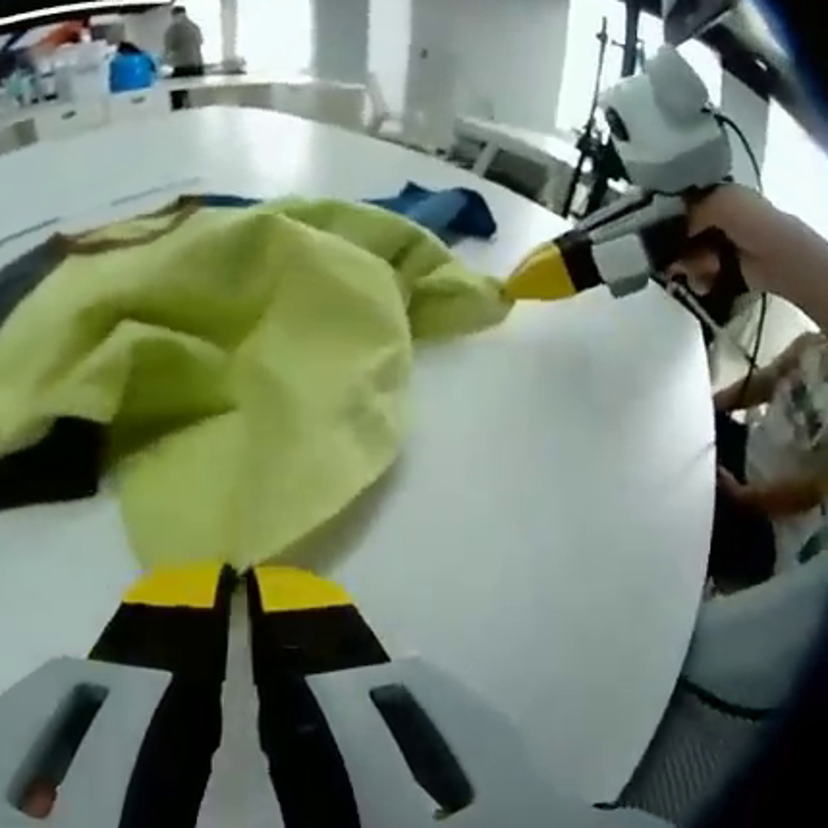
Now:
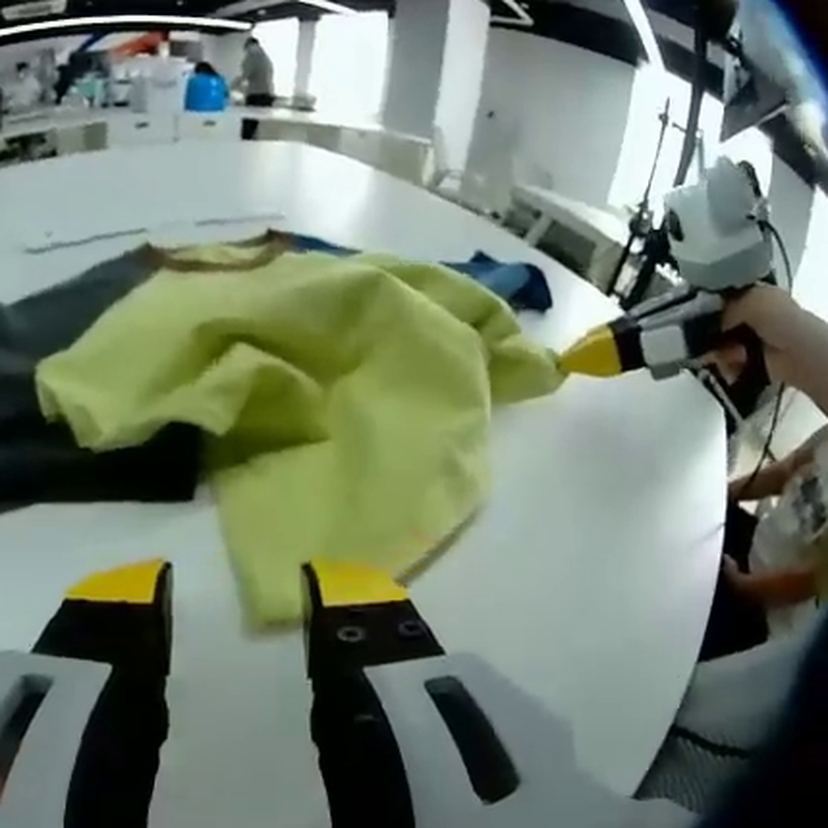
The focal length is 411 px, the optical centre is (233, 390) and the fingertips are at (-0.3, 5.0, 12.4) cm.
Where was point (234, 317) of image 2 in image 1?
[121, 293]
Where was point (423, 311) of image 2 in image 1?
[324, 250]
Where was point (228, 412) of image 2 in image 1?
[109, 396]
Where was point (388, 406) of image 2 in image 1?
[293, 359]
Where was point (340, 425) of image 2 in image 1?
[246, 390]
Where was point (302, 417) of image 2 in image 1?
[198, 389]
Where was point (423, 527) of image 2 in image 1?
[336, 485]
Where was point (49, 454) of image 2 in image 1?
out of view
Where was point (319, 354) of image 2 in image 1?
[215, 316]
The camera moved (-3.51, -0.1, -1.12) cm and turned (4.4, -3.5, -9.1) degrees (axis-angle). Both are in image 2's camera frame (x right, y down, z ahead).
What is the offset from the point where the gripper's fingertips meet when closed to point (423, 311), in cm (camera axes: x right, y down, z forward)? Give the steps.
In image 1: (324, 250)
Lens distortion: too large to triangulate
Depth by eye: about 18.1 cm
Right of the camera: about 9.2 cm
Down from the camera: about -3.8 cm
Offset = (right, down, depth) - fingertips = (9.2, -3.8, 18.1) - (-0.3, 5.0, 12.4) = (9.5, -8.8, 5.7) cm
Between the fingers? no
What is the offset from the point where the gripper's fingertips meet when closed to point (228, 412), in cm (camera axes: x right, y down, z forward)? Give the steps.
In image 1: (109, 396)
Lens distortion: small
Corrected for the turn = (109, 396) rotated by (-4.4, 3.5, 9.1) degrees = (134, 410)
Shift in x = 134 - 228 = -94 px
Pixels from centre = 134 - 233 = -99 px
Depth = (focal length * move right - pixels from centre * move ahead) / shift = (411 * (-3.51) - (-99) * (-1.12)) / (-94) = (-1442.61 - 110.88) / (-94) = -1553.49 / (-94) = 16.5 cm
Right of the camera = (x - centre x) * depth / focal length = (228 - 233) * 16.5 / 411 = -0.2 cm
Down from the camera = (y - centre y) * depth / focal length = (412 - 390) * 16.5 / 411 = 0.9 cm
Offset = (right, down, depth) - fingertips = (-0.2, 0.9, 16.5) - (-0.3, 5.0, 12.4) = (0.1, -4.1, 4.1) cm
Between the fingers? no
